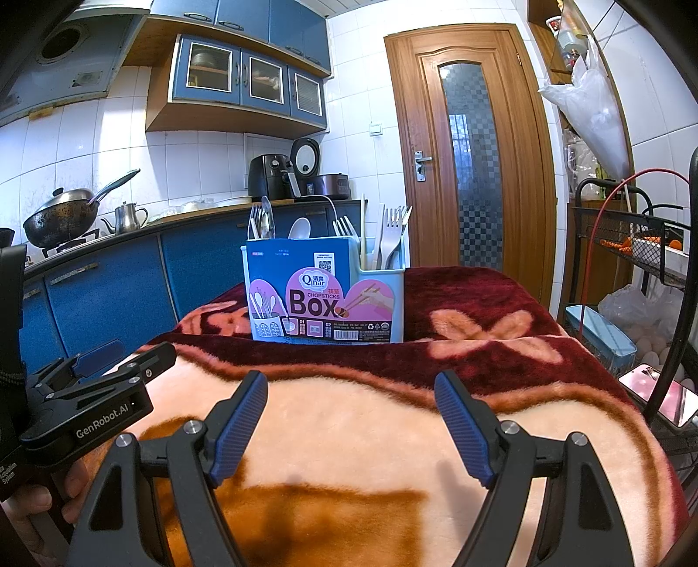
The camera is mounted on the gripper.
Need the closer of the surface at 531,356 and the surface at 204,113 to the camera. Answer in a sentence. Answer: The surface at 531,356 is the nearer one.
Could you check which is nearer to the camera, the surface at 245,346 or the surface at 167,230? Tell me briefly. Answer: Looks like the surface at 245,346.
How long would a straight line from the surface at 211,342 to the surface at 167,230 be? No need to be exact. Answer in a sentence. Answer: They're about 541 mm apart.
